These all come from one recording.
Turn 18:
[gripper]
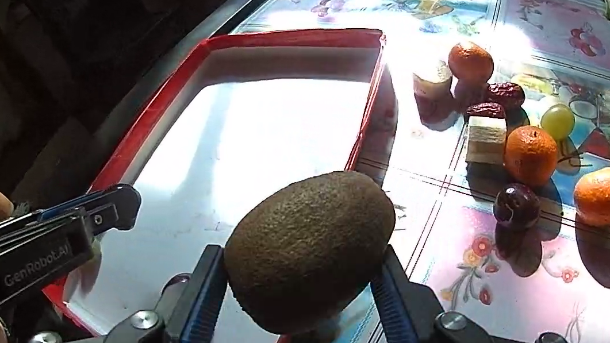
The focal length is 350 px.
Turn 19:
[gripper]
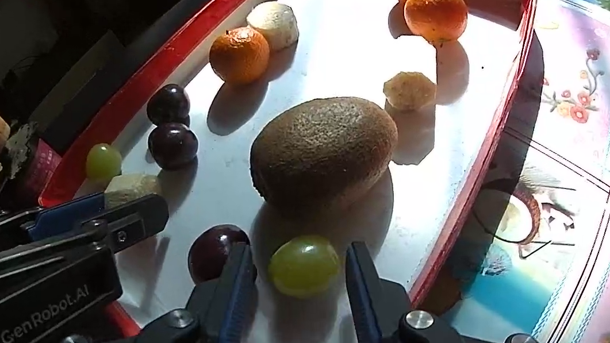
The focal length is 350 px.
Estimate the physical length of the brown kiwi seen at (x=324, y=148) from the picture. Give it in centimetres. Probably 6.1 cm.
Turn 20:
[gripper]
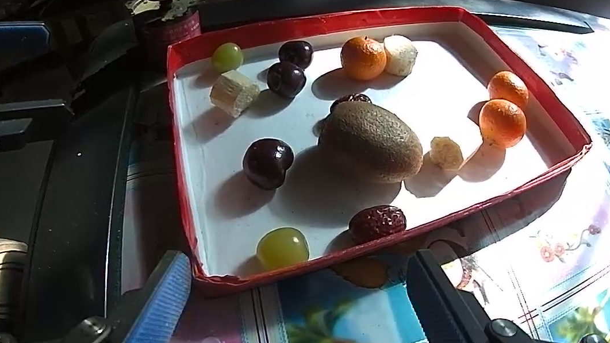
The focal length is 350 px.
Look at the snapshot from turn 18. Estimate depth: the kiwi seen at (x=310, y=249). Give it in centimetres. It's about 9.9 cm away.
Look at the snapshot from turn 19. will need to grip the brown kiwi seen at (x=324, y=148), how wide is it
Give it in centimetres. Close to 4.1 cm.
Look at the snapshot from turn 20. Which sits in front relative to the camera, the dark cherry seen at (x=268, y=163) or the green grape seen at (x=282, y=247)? the green grape
